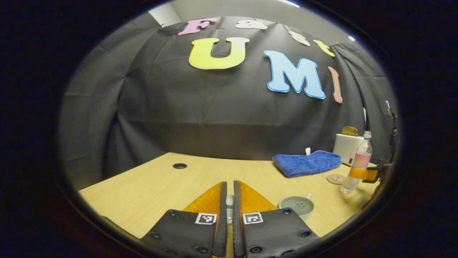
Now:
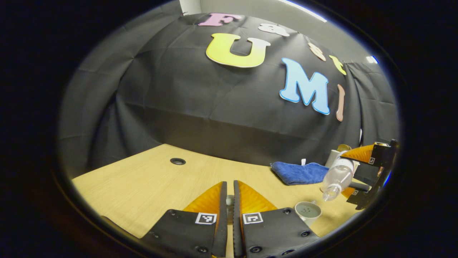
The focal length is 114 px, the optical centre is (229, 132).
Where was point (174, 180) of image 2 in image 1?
[175, 183]
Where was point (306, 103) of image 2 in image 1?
[298, 90]
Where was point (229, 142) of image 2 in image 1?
[227, 142]
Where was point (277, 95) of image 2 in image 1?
[266, 88]
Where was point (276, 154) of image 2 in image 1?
[277, 147]
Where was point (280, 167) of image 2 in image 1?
[281, 160]
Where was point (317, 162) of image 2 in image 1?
[323, 149]
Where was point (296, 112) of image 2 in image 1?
[288, 101]
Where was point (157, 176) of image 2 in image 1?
[160, 180]
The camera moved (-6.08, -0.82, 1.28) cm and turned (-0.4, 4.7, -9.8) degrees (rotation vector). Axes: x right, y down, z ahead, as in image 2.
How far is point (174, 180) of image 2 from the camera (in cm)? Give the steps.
Match in image 1: (175, 183)
Lens distortion: too large to triangulate
Depth ≈ 23.9 cm
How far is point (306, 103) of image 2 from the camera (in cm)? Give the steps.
Match in image 1: (298, 90)
Lens distortion: too large to triangulate
Depth ≈ 50.0 cm
